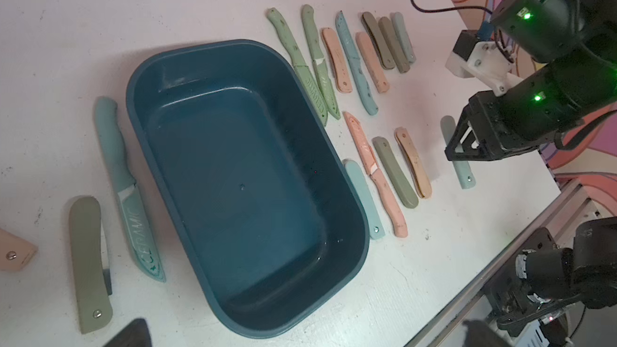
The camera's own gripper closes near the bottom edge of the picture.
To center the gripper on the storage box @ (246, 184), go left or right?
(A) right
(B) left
(B) left
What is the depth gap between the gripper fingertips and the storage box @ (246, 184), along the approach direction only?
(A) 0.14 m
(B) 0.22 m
(B) 0.22 m
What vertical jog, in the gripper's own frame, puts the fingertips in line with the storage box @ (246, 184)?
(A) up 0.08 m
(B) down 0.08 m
(B) down 0.08 m
